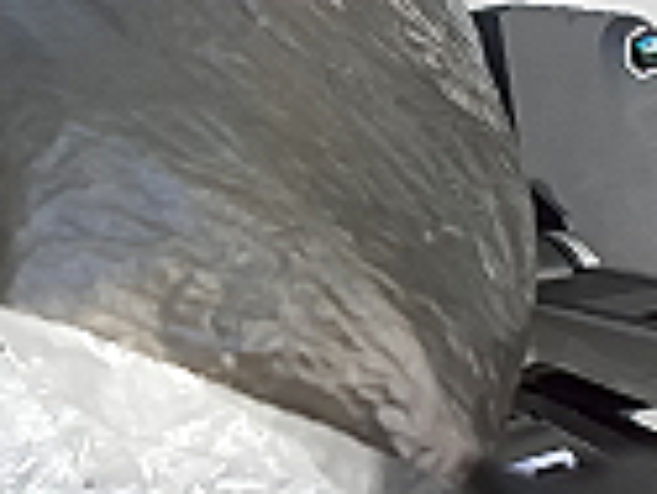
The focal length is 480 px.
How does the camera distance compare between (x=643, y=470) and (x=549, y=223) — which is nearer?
(x=643, y=470)

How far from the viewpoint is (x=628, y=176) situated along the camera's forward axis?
1.735 ft

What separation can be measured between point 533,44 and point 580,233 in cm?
20.7

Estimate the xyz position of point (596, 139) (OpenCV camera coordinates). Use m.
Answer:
(0.293, -0.118, 0.519)

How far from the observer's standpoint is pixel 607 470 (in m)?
0.100

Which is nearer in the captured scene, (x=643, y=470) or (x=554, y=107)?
(x=643, y=470)

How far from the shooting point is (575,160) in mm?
510

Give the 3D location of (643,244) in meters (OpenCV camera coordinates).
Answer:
(0.353, -0.003, 0.532)

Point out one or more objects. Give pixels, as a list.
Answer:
- trash bag (286,170)

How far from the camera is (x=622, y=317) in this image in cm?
22.4

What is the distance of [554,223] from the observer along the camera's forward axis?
0.497 meters

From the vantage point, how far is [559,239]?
37.6cm

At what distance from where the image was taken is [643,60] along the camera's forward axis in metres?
0.527

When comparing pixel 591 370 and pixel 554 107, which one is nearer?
pixel 591 370

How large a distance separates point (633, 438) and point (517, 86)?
38.9 cm

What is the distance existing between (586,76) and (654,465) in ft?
1.688

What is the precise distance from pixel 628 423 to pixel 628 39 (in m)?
0.479

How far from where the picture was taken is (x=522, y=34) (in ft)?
1.637
